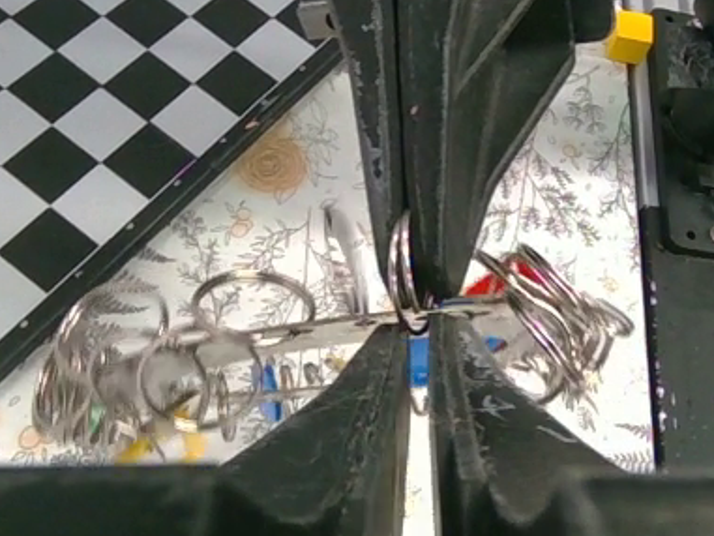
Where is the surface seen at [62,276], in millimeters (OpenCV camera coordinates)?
(-147, 4, 422)

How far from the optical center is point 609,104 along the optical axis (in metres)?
0.541

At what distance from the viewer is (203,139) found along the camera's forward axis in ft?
1.527

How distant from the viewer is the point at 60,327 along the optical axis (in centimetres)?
42.4

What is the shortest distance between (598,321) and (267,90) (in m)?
0.239

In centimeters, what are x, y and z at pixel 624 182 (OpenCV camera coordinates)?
(17.7, -5.6, 51.6)

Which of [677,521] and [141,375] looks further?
[141,375]

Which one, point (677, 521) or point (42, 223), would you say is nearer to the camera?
point (677, 521)

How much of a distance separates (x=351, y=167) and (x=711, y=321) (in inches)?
9.44

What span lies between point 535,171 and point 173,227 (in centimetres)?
22.5

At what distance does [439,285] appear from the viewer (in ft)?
0.458

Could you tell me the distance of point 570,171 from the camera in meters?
0.513

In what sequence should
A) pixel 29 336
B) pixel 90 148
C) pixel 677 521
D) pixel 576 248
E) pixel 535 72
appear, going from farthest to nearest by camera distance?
1. pixel 576 248
2. pixel 90 148
3. pixel 29 336
4. pixel 535 72
5. pixel 677 521

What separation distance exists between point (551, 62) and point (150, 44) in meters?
0.364

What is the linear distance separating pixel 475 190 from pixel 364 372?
0.057 meters

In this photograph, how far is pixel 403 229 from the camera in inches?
5.50

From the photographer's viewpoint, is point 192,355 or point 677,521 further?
point 192,355

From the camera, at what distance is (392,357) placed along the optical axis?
0.384 ft

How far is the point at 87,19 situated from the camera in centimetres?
48.8

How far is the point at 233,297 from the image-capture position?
0.451 metres

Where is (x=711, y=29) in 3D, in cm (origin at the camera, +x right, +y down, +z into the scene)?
(20.6, -13.9, 44.5)

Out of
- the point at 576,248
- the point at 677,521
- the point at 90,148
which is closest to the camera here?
the point at 677,521

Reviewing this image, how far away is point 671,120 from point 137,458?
38.5cm
